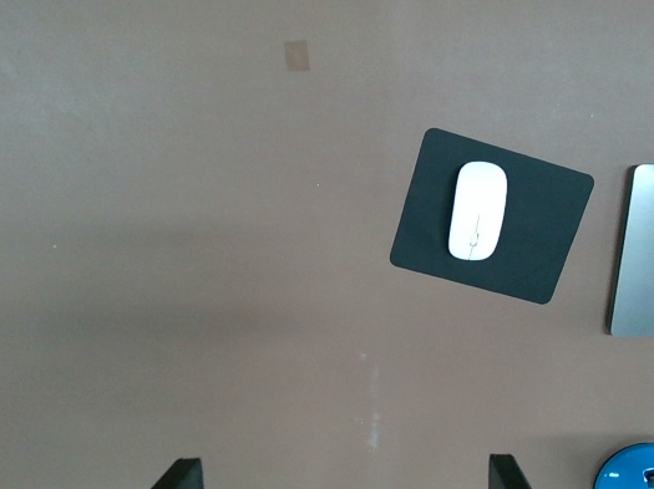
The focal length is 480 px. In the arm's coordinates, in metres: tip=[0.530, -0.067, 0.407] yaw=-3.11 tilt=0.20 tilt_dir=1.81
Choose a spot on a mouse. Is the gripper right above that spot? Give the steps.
Mouse: pixel (481, 187)
Going straight down, the gripper lands at: (354, 236)
Gap right in the picture: about 0.143 m
Gap up in the picture: about 0.056 m
Picture right, in the arm's axes = (cos(yaw), sin(yaw)) = (cos(-3.11), sin(-3.11)) = (-1.000, -0.032)
Picture up, in the arm's axes = (-sin(yaw), cos(yaw)) = (0.032, -1.000)
Move = gap right * picture right + gap up * picture up = 0.143 * (-1.000, -0.032) + 0.056 * (0.032, -1.000) = (-0.141, -0.061) m
New position = tip + move = (0.530, -0.067) + (-0.141, -0.061) = (0.389, -0.128) m
Distance to move = sqrt((-0.141)^2 + (-0.061)^2) = 0.154 m
Lined up (within 0.02 m)? 0.154 >= 0.02, so no
